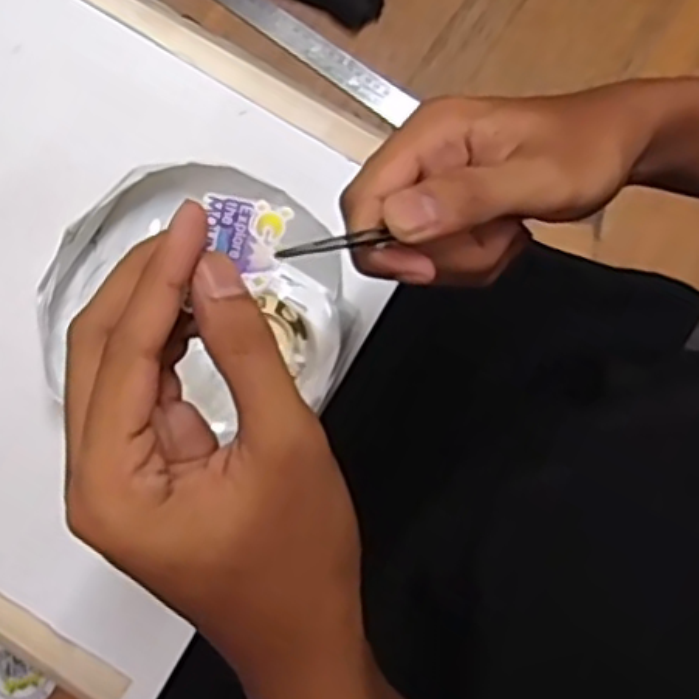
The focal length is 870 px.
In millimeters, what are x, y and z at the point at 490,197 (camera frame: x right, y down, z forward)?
(48, -53, 305)

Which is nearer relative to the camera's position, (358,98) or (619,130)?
(619,130)

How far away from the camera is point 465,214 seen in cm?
30.4

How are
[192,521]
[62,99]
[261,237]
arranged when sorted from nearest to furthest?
[192,521]
[261,237]
[62,99]

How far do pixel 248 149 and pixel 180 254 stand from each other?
0.344m

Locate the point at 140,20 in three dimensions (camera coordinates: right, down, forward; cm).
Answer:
(-14.5, -22.8, 56.9)

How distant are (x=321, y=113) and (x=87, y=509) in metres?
0.397

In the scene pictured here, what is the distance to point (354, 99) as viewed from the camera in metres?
0.755

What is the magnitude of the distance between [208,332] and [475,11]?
0.607 metres

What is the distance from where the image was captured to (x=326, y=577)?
0.265 metres

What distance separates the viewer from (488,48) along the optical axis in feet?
2.529

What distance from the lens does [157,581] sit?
260 mm

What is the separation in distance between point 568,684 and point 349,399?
0.255 m

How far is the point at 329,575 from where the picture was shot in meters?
0.267

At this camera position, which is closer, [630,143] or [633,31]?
[630,143]

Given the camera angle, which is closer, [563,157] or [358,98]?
[563,157]

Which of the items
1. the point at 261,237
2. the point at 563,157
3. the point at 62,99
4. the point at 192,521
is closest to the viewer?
the point at 192,521

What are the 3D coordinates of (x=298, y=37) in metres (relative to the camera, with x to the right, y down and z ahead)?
(-0.045, -0.280, 0.752)

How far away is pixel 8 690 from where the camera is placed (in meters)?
0.673

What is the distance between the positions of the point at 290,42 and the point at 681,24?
0.356m

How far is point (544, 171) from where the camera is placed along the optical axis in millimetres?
314

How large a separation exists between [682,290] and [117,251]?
0.478 m

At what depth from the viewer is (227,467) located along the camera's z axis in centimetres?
26.5
